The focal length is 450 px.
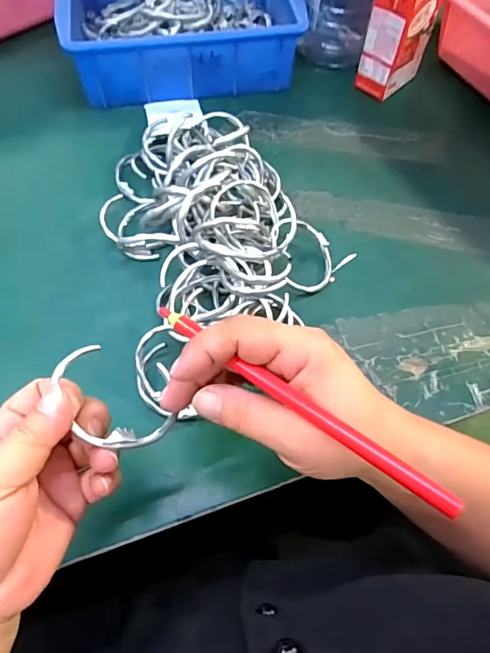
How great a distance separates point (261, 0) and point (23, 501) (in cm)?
59.5

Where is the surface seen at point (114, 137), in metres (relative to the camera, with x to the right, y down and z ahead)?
(-0.134, -0.194, 0.462)

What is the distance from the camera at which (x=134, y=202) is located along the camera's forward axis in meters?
0.418

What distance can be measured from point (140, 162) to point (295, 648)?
0.394m

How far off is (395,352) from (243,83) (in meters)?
0.330

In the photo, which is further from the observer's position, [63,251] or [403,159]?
[403,159]

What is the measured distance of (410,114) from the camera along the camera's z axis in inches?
19.11

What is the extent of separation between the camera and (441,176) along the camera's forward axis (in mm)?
442

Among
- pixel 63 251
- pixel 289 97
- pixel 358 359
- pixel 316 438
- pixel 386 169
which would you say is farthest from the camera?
pixel 289 97

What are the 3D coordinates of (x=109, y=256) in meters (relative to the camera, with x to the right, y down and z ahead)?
(-0.119, -0.062, 0.396)

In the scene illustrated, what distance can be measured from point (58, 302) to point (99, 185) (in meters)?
0.129

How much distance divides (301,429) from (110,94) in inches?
16.51

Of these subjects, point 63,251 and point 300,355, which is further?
point 63,251

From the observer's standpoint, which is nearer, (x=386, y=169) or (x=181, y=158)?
(x=181, y=158)

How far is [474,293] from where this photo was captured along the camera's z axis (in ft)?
1.280

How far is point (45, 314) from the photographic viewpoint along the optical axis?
0.371 m

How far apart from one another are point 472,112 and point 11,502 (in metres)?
0.546

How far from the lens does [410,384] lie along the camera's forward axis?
0.349 m

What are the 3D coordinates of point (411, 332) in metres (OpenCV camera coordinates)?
(0.135, 0.005, 0.367)

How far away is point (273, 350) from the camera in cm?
21.1

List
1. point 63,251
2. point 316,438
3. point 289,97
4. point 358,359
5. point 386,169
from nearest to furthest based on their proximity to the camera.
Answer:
point 316,438 → point 358,359 → point 63,251 → point 386,169 → point 289,97

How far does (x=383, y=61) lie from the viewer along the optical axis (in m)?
0.462

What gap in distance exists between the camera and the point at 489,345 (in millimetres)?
363
